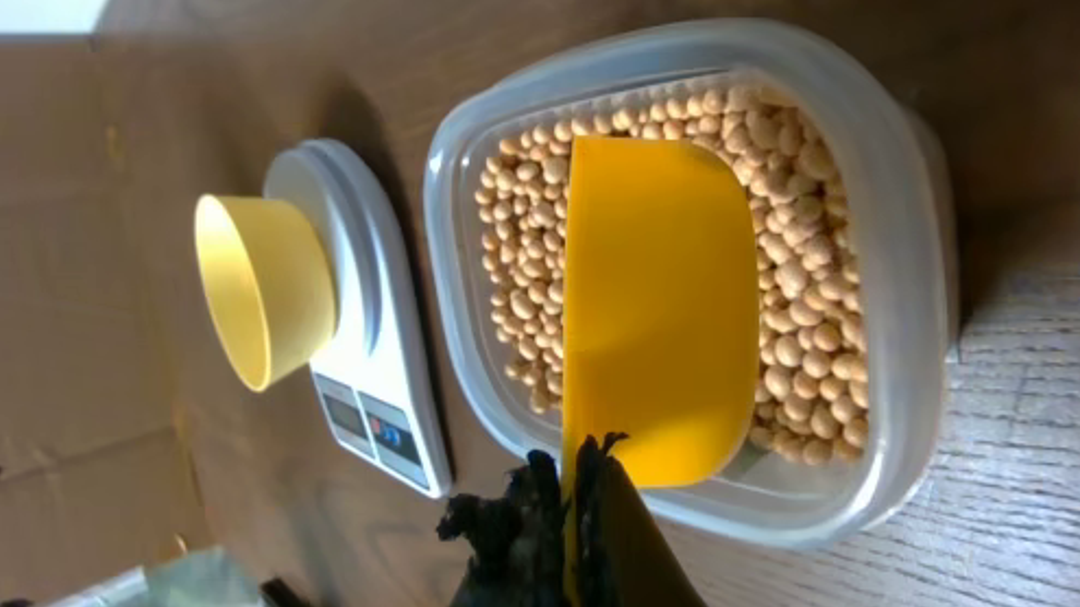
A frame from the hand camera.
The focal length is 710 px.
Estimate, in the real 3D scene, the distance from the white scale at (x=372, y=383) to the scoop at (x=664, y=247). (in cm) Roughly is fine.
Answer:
about 35 cm
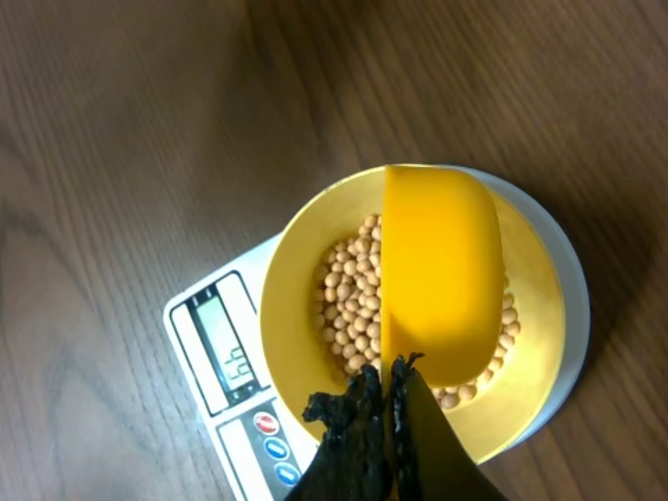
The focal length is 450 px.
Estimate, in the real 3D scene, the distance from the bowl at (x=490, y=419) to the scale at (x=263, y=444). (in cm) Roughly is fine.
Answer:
about 13 cm
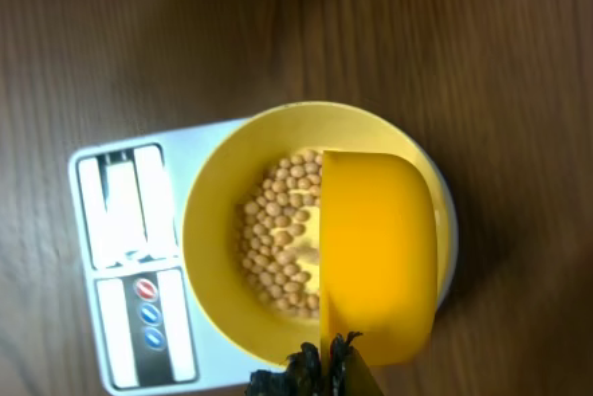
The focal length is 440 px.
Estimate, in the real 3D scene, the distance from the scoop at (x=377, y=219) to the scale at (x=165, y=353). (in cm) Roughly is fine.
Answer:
about 19 cm
